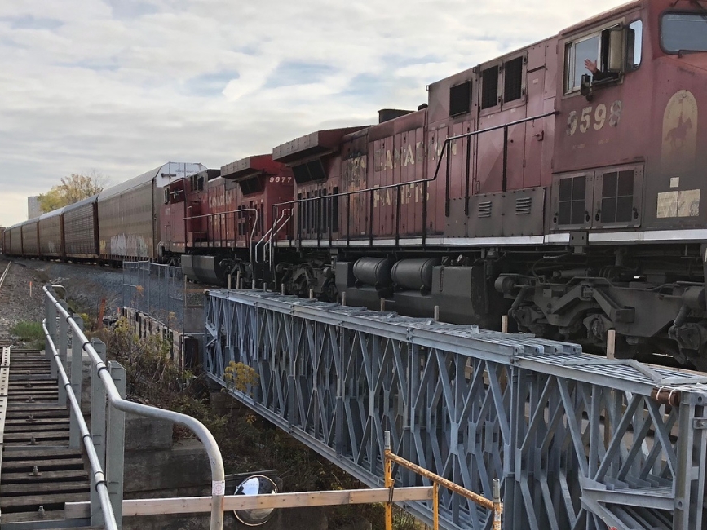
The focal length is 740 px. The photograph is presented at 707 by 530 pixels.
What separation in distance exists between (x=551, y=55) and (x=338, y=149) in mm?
7055

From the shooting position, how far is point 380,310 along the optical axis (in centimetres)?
1222

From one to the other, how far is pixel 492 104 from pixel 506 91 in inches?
14.0

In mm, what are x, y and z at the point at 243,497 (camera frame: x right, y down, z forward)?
(-700, 1493, 4783)

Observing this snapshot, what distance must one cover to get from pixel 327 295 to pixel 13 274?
32790mm

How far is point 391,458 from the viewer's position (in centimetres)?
611

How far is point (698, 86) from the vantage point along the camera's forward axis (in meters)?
6.70

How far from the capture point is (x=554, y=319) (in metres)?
8.31

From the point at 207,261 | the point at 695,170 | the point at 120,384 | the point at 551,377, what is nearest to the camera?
the point at 120,384

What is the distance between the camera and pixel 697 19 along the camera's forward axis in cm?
740

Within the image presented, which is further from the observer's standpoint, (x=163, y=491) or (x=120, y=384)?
(x=163, y=491)

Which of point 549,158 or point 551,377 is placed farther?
point 549,158

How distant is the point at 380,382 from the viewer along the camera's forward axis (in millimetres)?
8648

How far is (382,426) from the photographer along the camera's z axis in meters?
8.56

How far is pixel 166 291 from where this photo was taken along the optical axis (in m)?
18.6

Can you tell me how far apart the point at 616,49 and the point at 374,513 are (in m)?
7.84

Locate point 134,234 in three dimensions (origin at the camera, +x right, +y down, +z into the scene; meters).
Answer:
(-8.88, -1.24, 30.70)

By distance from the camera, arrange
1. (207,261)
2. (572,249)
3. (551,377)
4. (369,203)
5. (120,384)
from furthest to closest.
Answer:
(207,261) > (369,203) > (572,249) > (551,377) > (120,384)

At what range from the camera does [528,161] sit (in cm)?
904

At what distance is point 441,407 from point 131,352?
1001cm

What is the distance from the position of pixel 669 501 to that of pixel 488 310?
16.8 feet

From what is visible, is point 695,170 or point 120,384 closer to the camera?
point 120,384

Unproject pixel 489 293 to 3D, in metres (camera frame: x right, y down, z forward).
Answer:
(1.78, 0.37, 9.48)
